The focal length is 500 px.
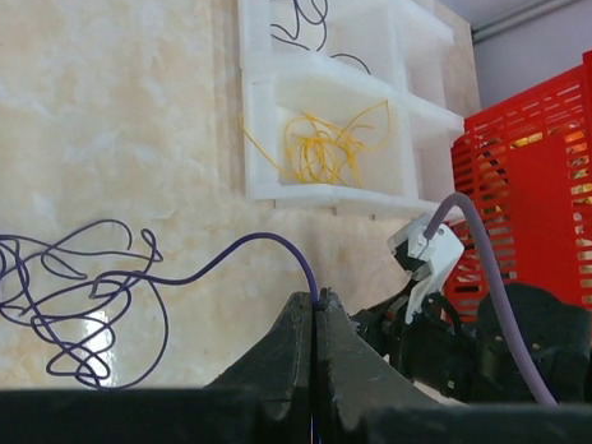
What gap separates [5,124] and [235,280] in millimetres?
211

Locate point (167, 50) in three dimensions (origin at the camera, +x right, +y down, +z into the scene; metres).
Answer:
(-0.109, -0.146, 0.433)

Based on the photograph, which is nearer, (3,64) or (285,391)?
(285,391)

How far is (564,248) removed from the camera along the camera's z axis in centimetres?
56.4

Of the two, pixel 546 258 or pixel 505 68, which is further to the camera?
pixel 505 68

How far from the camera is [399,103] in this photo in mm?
536

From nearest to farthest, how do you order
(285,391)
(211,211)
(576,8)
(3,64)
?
(285,391), (3,64), (211,211), (576,8)

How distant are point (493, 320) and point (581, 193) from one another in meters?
0.323

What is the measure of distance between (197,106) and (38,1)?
0.452ft

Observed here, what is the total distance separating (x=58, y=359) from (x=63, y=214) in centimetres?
9.8

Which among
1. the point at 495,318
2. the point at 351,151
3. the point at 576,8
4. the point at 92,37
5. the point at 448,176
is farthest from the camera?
the point at 576,8

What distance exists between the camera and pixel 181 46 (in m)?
0.445

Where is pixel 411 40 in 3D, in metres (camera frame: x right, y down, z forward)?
(0.148, -0.232, 0.638)

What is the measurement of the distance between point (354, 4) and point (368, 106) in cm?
12.3

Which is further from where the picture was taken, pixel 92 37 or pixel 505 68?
pixel 505 68

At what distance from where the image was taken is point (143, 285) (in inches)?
15.06

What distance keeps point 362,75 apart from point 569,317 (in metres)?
0.297

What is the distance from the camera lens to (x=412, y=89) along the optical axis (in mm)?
712

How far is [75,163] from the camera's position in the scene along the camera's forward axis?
1.185 ft

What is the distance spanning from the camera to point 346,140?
22.24 inches

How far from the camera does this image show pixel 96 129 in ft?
1.235

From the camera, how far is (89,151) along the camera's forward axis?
371 millimetres

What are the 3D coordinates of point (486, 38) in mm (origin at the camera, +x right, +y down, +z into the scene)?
(371, -356, 966)
